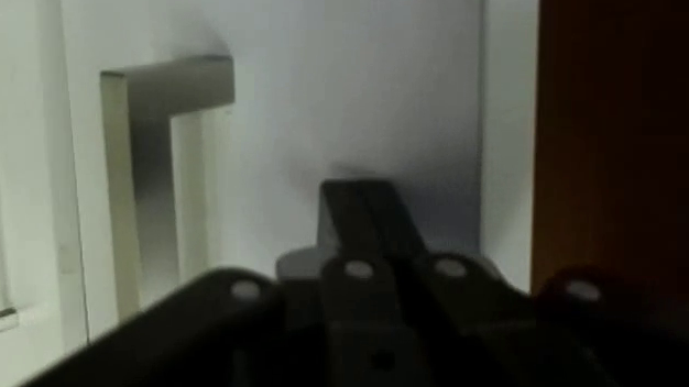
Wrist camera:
Which is farther out, the spot at pixel (x=307, y=322) or the spot at pixel (x=1, y=314)? Answer in a sentence.

In terms of distance to the camera, between the spot at pixel (x=307, y=322) and the spot at pixel (x=1, y=314) the larger belongs to the spot at pixel (x=1, y=314).

From the camera, how far is the spot at pixel (x=320, y=20)? (Unit: mm) No need to be exact. Answer in a sentence.

The camera sees the spot at pixel (x=320, y=20) at a depth of 182 mm.

Give me the depth of the spot at pixel (x=334, y=282). (Unit: mm) No need to be exact. Answer in a sentence.

The range from the camera to the spot at pixel (x=334, y=282) is 127 mm.

What's the spatial distance between the spot at pixel (x=391, y=45) and the spot at pixel (x=471, y=162)? (Unit: mm) No need to be exact. Answer in a sentence.

The distance separating the spot at pixel (x=391, y=45) and the spot at pixel (x=471, y=162) is roughly 30 mm.

Where along the depth axis is the spot at pixel (x=7, y=106), counting from the camera? (Unit: mm) No need to be exact. Answer in a sentence.

The spot at pixel (x=7, y=106) is at a depth of 534 mm.

For this image, determine the depth of the spot at pixel (x=471, y=162). (Unit: mm) No need to be exact. Answer in a sentence.

Seen from the camera, the spot at pixel (x=471, y=162) lies at a depth of 162 mm.

What depth does the camera see the spot at pixel (x=391, y=45) at? (Unit: mm) No need to be exact. Answer in a sentence.

The camera is separated from the spot at pixel (x=391, y=45) by 171 mm.

Roughly how far is the spot at pixel (x=320, y=20) from the spot at pixel (x=1, y=314) in the actual scene? (Unit: mm) No need to be exact. Answer in a sentence.

The direct distance between the spot at pixel (x=320, y=20) and the spot at pixel (x=1, y=314) works out to 512 mm.

